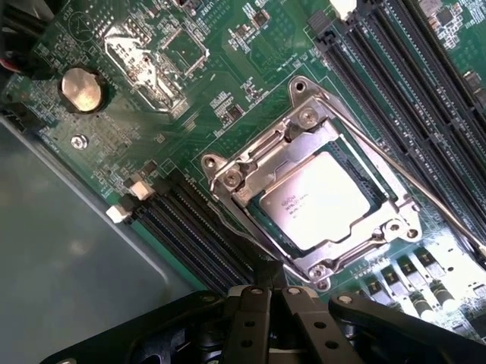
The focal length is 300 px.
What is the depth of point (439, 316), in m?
0.171
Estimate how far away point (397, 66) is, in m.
0.123
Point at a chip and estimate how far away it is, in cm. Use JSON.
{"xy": [317, 201], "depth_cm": 14.4}
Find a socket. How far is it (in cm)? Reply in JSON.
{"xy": [358, 163], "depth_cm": 13.8}
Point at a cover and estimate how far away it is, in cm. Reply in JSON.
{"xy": [262, 163], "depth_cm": 14.2}
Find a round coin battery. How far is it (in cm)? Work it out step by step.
Position in the image: (80, 90)
Edges: (66, 72), (99, 105)
Size in the image = sqrt((99 - 66)^2 + (105 - 72)^2) = 47 px
True size ≈ 2.1 cm
Distance from the camera = focal length * true size / size in the image = 300 * 2.1 / 47 = 13.4 cm
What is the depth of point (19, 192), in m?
0.150
